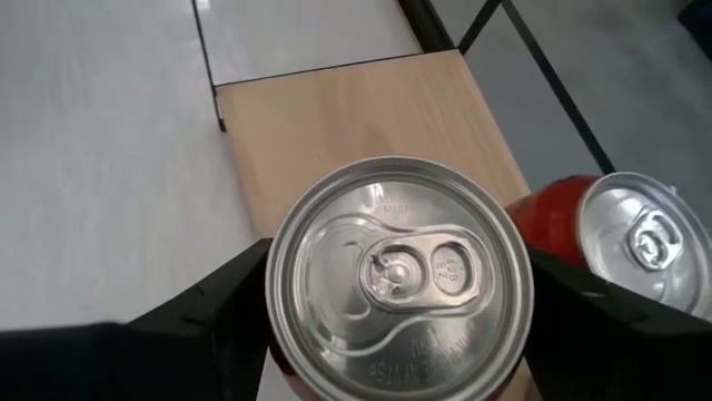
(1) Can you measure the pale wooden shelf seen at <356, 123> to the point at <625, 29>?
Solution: approximately 2191 mm
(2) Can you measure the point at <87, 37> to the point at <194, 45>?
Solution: approximately 78 mm
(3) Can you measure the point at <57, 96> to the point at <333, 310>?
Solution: approximately 297 mm
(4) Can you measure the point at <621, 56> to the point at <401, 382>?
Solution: approximately 2189 mm
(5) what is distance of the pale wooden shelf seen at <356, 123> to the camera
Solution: approximately 251 mm
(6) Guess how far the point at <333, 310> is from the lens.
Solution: approximately 75 mm
